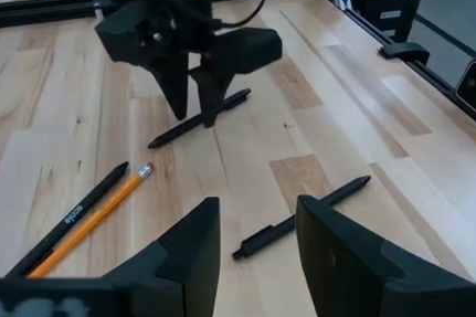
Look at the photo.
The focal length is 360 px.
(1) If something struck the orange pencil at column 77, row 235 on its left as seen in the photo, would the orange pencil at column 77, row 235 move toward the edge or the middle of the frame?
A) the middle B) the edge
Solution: A
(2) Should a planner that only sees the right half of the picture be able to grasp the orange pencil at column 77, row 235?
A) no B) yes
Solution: A
